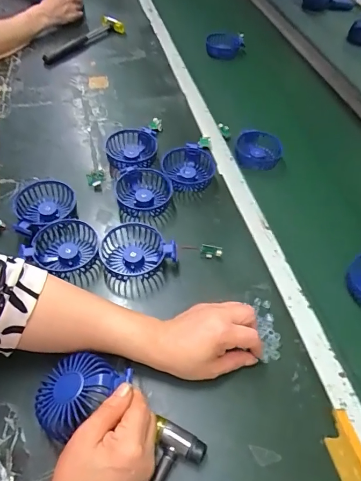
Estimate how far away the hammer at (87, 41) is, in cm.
87.2
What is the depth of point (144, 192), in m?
0.595
